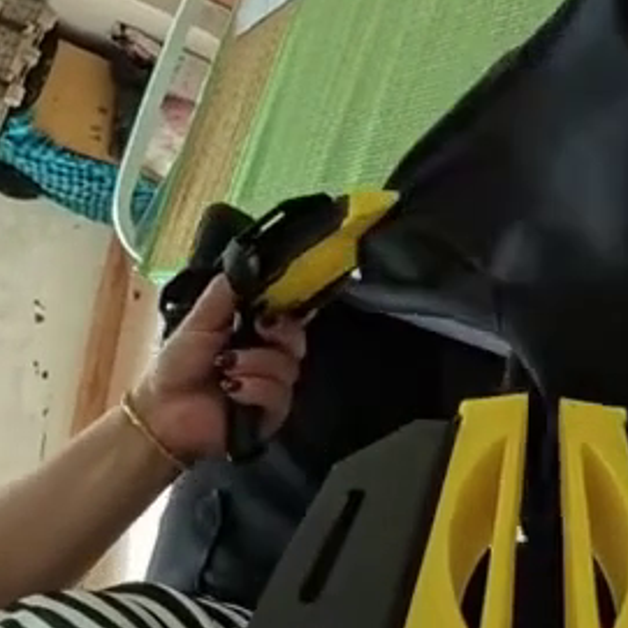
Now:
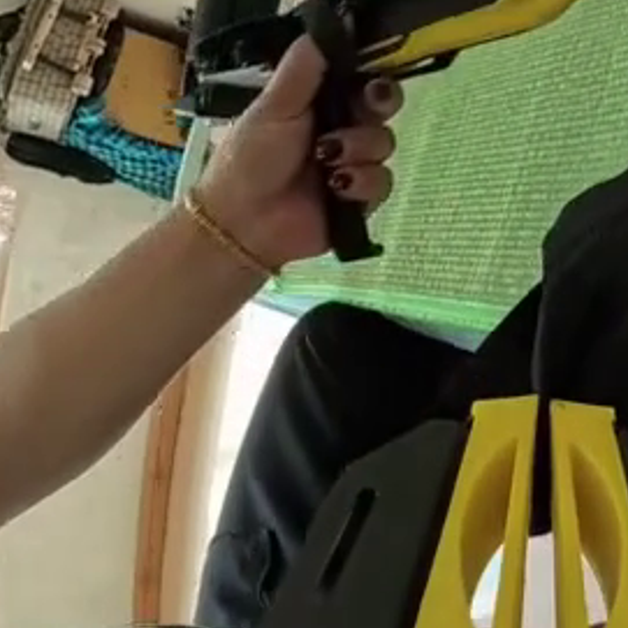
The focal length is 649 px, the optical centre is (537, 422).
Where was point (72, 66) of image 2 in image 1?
[6, 76]
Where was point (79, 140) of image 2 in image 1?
[7, 152]
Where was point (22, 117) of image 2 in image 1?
out of view
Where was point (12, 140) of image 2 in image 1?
out of view
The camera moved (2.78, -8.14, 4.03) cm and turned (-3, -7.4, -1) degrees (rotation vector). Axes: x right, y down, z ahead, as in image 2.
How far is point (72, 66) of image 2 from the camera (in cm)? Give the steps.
Same point in image 1: (6, 76)
Lens distortion: too large to triangulate
Depth by eye ≈ 190.2 cm
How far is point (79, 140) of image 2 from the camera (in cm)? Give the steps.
Same point in image 1: (7, 152)
Lens distortion: too large to triangulate
Depth by eye ≈ 228.3 cm
